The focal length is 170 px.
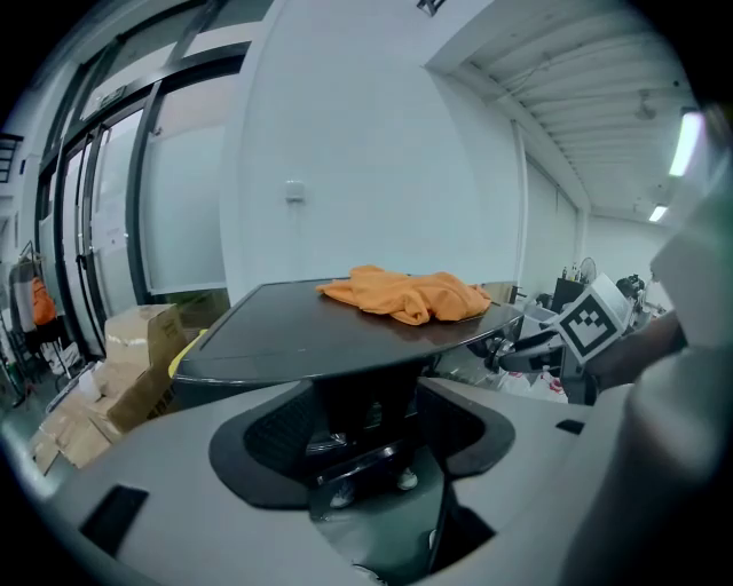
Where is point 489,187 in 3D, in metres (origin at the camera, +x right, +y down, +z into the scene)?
(0.990, -0.865, 1.085)

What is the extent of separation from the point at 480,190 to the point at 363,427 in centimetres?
157.1

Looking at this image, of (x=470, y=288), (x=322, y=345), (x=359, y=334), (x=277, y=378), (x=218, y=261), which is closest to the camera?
(x=277, y=378)

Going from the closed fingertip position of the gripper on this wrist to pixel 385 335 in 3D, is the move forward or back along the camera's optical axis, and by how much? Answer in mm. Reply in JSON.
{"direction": "forward", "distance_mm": 125}

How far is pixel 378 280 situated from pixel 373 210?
0.680 m

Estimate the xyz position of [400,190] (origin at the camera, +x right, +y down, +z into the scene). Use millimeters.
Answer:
(197, -601, 901)

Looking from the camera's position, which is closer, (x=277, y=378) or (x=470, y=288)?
(x=277, y=378)

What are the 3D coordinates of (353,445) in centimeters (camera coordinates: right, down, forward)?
(-1.7, 20.0, 18.6)

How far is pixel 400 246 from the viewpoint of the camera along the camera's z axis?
3.239ft

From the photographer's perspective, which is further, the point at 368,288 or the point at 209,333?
the point at 368,288

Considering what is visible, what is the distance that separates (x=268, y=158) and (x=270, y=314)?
2.772ft

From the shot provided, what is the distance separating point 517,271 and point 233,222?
2284 mm

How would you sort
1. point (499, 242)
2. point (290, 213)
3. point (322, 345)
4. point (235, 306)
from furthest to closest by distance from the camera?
point (499, 242), point (290, 213), point (235, 306), point (322, 345)

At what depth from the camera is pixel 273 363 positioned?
0.569ft

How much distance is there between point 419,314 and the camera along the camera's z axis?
0.255m

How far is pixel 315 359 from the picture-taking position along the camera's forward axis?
0.185m

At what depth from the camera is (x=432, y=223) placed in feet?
3.324

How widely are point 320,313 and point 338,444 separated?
21.5 cm

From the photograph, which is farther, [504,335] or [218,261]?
[218,261]

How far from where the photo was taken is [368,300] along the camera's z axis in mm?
313

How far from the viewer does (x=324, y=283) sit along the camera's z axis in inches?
21.98

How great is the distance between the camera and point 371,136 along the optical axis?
2.522ft

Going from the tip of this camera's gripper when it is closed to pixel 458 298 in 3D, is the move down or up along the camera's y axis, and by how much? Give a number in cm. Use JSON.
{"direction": "up", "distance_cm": 4.8}

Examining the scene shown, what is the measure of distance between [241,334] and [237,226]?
750 millimetres

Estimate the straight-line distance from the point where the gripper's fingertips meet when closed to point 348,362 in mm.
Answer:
80

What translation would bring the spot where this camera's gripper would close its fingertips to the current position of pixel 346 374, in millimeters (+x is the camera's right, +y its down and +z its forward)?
(-28, 28, 55)

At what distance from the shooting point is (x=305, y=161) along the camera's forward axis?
2.355 feet
